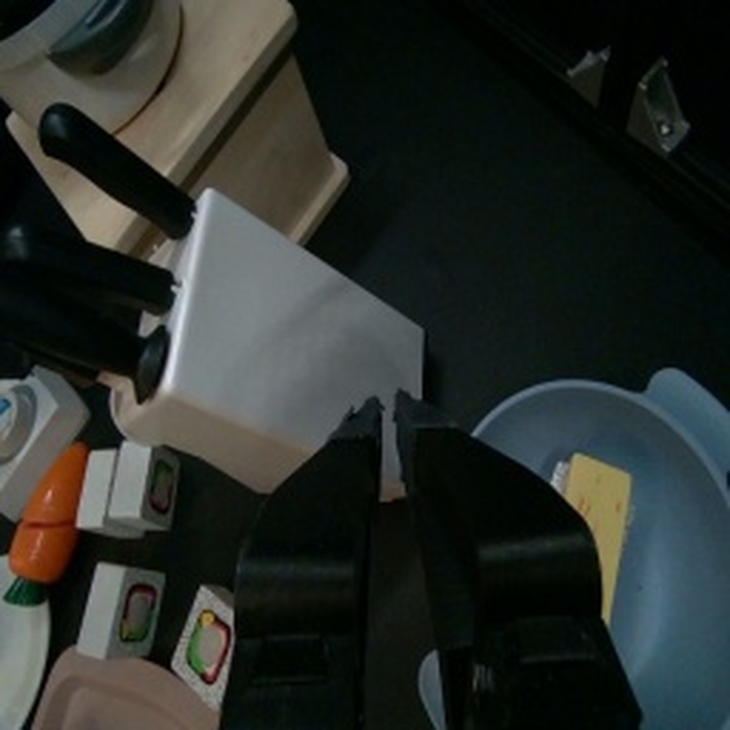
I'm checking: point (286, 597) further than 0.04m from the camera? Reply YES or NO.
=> YES.
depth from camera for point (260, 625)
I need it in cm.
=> Roughly 7cm.
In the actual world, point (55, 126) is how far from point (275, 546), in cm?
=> Roughly 16cm.
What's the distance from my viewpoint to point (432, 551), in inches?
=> Roughly 5in.
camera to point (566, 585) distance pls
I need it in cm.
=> Roughly 7cm.
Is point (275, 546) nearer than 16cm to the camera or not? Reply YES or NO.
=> YES.
